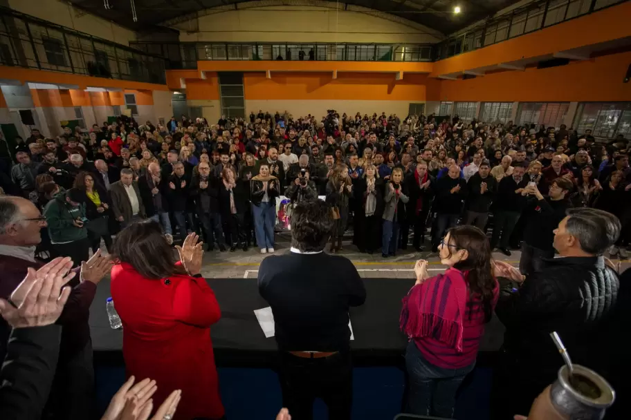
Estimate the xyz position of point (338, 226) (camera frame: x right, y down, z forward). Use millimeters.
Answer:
(439, 308, 5613)

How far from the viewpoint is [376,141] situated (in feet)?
30.8

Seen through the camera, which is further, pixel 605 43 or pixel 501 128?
pixel 501 128

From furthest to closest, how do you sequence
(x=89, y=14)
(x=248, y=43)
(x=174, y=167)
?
(x=248, y=43)
(x=89, y=14)
(x=174, y=167)

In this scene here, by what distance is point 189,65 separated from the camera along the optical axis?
66.4 ft

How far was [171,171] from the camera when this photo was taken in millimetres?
5637

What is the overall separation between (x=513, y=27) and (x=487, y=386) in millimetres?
16220

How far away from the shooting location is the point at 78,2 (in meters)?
14.4

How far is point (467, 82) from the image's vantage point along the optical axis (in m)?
17.9

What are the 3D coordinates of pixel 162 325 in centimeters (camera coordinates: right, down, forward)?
(-78, 59, 151)

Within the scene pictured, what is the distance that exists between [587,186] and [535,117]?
9.70 m

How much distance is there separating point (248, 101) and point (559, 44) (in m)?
17.4

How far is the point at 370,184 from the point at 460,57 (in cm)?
1449

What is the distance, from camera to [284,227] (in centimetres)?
584

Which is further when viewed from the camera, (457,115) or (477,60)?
(457,115)

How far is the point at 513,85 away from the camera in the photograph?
13.7m

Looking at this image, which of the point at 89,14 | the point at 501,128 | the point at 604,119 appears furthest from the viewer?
the point at 89,14

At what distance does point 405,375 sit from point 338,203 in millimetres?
3358

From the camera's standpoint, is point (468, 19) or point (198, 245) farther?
point (468, 19)

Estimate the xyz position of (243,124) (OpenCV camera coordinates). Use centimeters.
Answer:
(-372, -440, 1524)

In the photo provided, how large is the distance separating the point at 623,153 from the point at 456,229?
21.8ft

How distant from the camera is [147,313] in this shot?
4.86 feet

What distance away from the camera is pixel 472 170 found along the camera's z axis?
6332 millimetres
